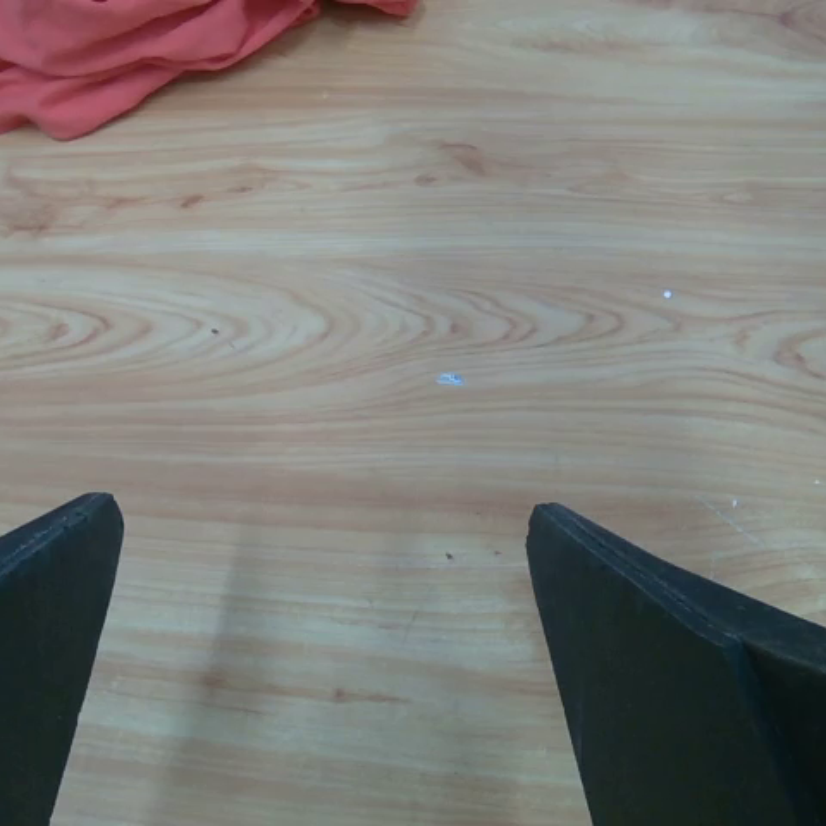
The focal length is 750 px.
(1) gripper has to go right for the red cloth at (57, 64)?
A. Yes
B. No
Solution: B
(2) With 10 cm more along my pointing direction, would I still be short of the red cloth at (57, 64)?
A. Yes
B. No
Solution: A
